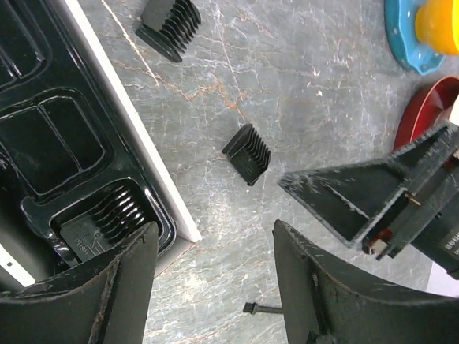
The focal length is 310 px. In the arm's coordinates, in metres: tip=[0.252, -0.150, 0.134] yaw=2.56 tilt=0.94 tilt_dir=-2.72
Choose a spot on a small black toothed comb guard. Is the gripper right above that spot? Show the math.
Small black toothed comb guard: at (171, 21)
Where the gripper would land: (155, 208)
Error right in the image: about 0.035 m
Error up in the image: about 0.138 m
Image right, in the arm's axes = (cos(yaw), sin(yaw)) = (cos(2.56), sin(2.56)) = (-0.836, 0.549)
Image up, in the arm's axes = (-sin(yaw), cos(yaw)) = (-0.549, -0.836)
Move = error right * image right + error up * image up = 0.035 * (-0.836, 0.549) + 0.138 * (-0.549, -0.836) = (-0.105, -0.096) m
Goal = tip + move = (0.252, -0.150) + (-0.105, -0.096) = (0.147, -0.246) m
Distance to move = sqrt((-0.105)^2 + (-0.096)^2) = 0.142 m
Lined up (within 0.02 m)? 0.142 >= 0.02, so no
